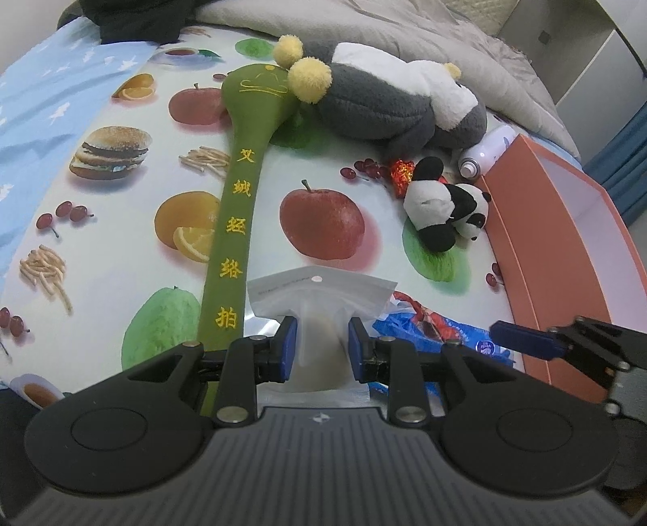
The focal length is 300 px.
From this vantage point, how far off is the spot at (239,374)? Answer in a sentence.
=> From the lens, the spot at (239,374) is about 77 millimeters away.
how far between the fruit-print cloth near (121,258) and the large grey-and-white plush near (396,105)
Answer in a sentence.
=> The distance from the fruit-print cloth near (121,258) to the large grey-and-white plush near (396,105) is 311 millimeters.
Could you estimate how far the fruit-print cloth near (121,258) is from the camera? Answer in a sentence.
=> The fruit-print cloth near (121,258) appears at a camera distance of 213 millimeters.
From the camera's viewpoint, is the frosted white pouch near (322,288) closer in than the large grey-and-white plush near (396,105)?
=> yes
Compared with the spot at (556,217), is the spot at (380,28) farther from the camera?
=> yes
